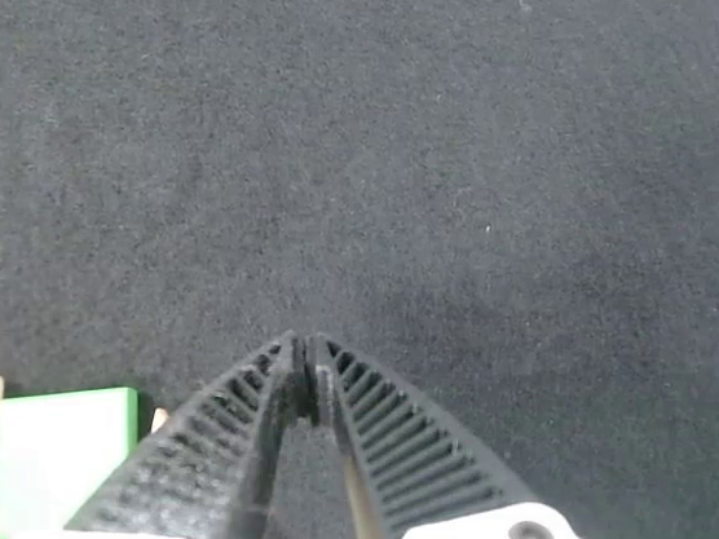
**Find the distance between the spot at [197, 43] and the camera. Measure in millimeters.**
Estimated at 200 mm.

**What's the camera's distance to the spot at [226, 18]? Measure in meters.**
The spot at [226, 18] sits about 0.203 m away.

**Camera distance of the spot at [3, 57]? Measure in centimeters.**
Roughly 19.6 cm from the viewpoint.

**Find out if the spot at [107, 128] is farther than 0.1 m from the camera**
Yes.

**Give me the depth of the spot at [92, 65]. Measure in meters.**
I'd estimate 0.196 m.

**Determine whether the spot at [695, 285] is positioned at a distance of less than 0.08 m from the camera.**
No.

